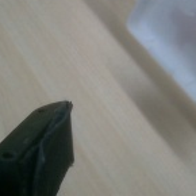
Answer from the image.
From the camera's point of view, is the point at (0, 85) or the latch at (195, 41) farther away? Answer: The point at (0, 85)
Straight-line distance, the point at (114, 188) to the latch at (195, 41)? Answer in centimeters. Answer: 10.6 cm
What is the distance between the camera and the point at (114, 188)? Answer in centimeters. Answer: 19.1 cm
